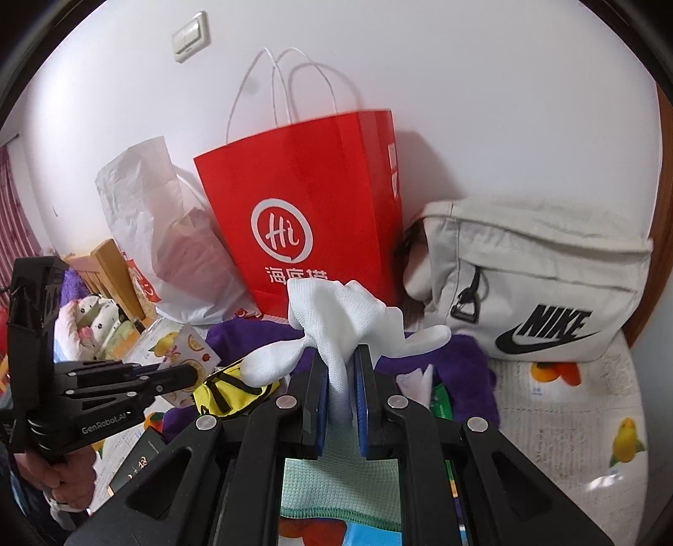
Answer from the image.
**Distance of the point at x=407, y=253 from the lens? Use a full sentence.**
Relative to the camera, the point at x=407, y=253 sits at a depth of 33.8 cm.

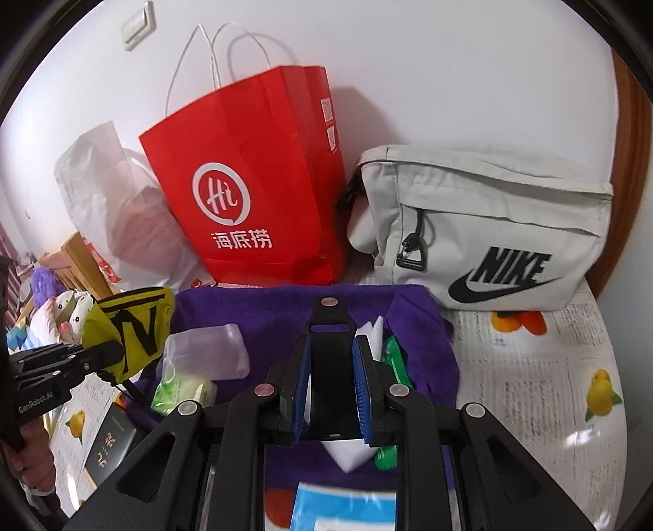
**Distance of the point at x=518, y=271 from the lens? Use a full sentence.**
Relative to the camera, the point at x=518, y=271 sits at a depth of 21.0 cm.

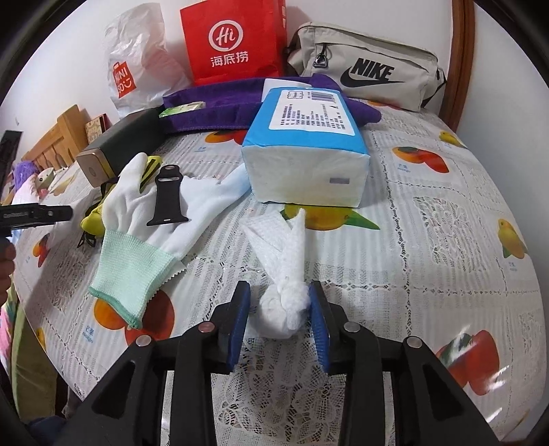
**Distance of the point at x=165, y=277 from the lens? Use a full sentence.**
Relative to the camera, the point at x=165, y=277 sits at a depth of 12.9 cm.

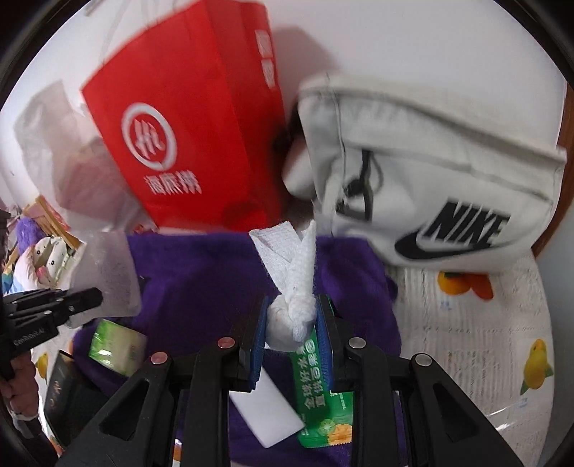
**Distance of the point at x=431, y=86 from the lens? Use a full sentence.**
Relative to the camera, the point at x=431, y=86 sits at a depth of 18.0 cm.

